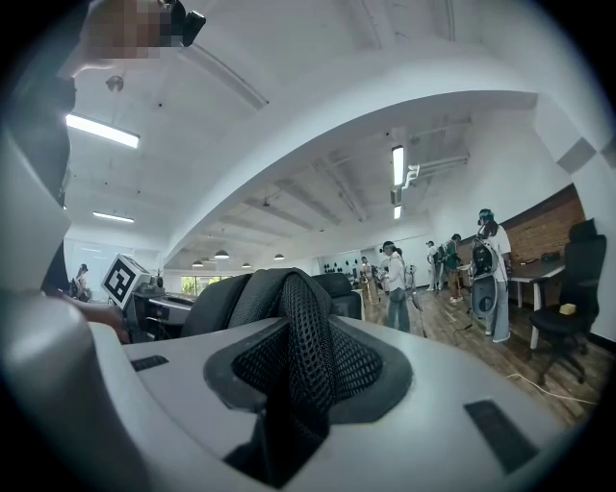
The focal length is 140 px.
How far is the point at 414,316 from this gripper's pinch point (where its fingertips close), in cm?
355.8

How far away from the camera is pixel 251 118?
178.6 cm

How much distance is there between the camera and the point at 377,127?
90.2cm

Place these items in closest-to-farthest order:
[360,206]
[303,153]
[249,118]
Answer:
[303,153] < [249,118] < [360,206]

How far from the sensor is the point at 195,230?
7.415 ft

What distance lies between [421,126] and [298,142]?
240.4 centimetres

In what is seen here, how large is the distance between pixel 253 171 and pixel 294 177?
2314 millimetres

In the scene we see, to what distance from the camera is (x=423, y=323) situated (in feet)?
6.835

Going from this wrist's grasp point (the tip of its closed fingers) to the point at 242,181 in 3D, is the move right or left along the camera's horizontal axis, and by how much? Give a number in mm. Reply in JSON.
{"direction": "left", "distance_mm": 743}

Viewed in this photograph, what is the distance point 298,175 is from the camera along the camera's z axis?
11.132 feet

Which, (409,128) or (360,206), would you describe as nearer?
(409,128)

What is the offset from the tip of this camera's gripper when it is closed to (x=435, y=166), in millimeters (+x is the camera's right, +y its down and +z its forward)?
(2500, -1614, 2053)

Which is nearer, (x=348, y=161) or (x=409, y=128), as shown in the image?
(x=409, y=128)

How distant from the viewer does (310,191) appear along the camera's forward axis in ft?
13.828

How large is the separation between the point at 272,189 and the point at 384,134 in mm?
2992

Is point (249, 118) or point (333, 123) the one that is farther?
point (249, 118)

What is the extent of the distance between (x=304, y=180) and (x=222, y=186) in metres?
2.293

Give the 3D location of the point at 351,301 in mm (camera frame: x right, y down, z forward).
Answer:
(335, 458, 1113)

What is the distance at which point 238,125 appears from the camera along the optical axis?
6.056 feet

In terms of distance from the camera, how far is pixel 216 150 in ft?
7.203

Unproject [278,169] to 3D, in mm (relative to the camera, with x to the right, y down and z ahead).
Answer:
(-302, -720, 1283)

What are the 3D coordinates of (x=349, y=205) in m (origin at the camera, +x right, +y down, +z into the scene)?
(1.390, -1.400, 4.934)

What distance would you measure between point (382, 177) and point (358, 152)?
51.18 inches

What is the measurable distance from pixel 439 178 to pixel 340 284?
439.3cm

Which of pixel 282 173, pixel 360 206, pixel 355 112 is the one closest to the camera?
pixel 355 112

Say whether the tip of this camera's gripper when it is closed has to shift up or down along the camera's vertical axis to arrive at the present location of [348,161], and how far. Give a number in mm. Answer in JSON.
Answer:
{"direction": "up", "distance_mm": 1937}

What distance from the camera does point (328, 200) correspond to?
4789 millimetres
